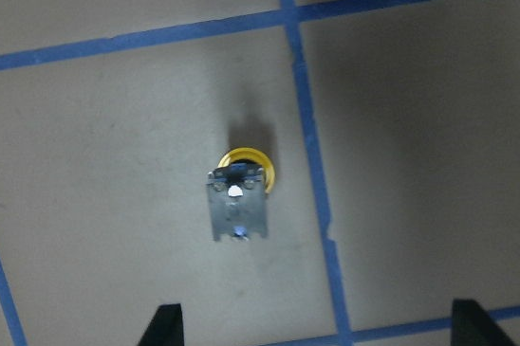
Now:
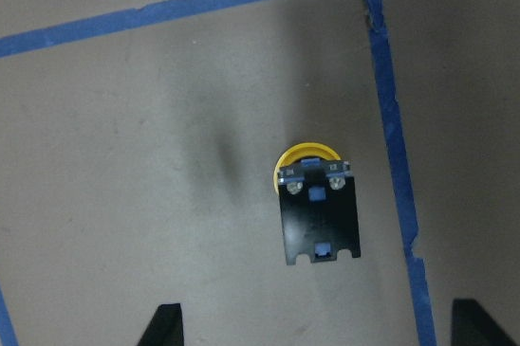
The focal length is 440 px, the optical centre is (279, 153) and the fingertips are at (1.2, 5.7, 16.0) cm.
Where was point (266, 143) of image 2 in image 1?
[211, 146]
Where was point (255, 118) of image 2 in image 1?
[203, 127]
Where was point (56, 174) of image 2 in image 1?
[45, 164]
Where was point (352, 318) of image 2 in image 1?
[284, 286]
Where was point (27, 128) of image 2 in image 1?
[22, 126]
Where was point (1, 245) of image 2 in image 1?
out of view
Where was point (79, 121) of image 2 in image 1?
[62, 123]
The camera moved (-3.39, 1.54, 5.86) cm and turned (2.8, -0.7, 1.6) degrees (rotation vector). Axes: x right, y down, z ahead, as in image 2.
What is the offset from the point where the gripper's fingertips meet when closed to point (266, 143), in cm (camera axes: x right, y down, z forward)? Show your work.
Same point in image 1: (211, 146)
Lens distortion: small
Without the rotation = (211, 146) rotated by (-2.8, 0.7, -1.6) degrees = (217, 169)
Disparity in x = 217 - 266 = -49 px
Pixels from centre = 217 - 279 = -62 px
Depth = (focal length * move right - pixels from centre * move ahead) / disparity = (440 * (-3.39) - (-62) * 5.86) / (-49) = (-1491.6 - (-363.32)) / (-49) = -1128.28 / (-49) = 23.0 cm
Right of the camera = (x - centre x) * depth / focal length = (266 - 279) * 23.0 / 440 = -0.7 cm
Down from the camera = (y - centre y) * depth / focal length = (143 - 153) * 23.0 / 440 = -0.5 cm
Offset = (right, down, depth) - fingertips = (-0.7, -0.5, 23.0) - (1.2, 5.7, 16.0) = (-1.9, -6.2, 7.0) cm
Would closing now pinch that exact spot? no
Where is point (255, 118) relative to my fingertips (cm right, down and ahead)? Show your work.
Same point in image 1: (203, 127)
Lens distortion: small
Without the rotation = (203, 127) rotated by (-2.8, 0.7, -1.6) degrees = (208, 151)
Disparity in x = 208 - 255 = -47 px
Pixels from centre = 208 - 279 = -71 px
Depth = (focal length * move right - pixels from centre * move ahead) / disparity = (440 * (-3.39) - (-71) * 5.86) / (-47) = (-1491.6 - (-416.06)) / (-47) = -1075.54 / (-47) = 22.9 cm
Right of the camera = (x - centre x) * depth / focal length = (255 - 279) * 22.9 / 440 = -1.2 cm
Down from the camera = (y - centre y) * depth / focal length = (118 - 153) * 22.9 / 440 = -1.8 cm
Offset = (right, down, depth) - fingertips = (-1.2, -1.8, 22.9) - (1.2, 5.7, 16.0) = (-2.4, -7.5, 6.9) cm
Would closing now pinch that exact spot? no
